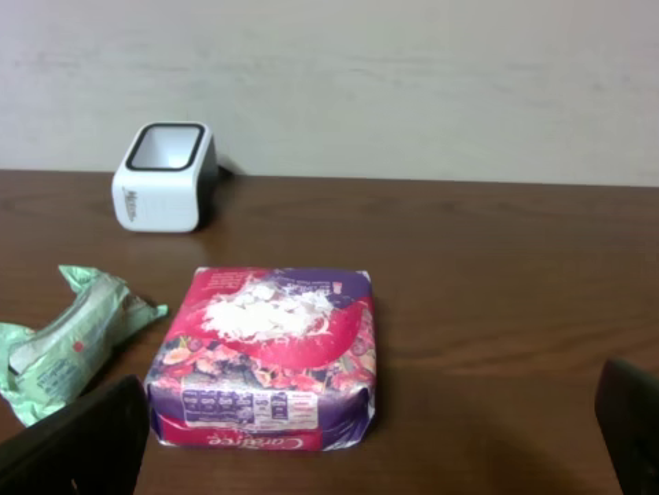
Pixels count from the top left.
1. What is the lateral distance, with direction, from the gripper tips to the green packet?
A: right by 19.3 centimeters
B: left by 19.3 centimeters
B
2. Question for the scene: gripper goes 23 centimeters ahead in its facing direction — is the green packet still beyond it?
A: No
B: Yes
A
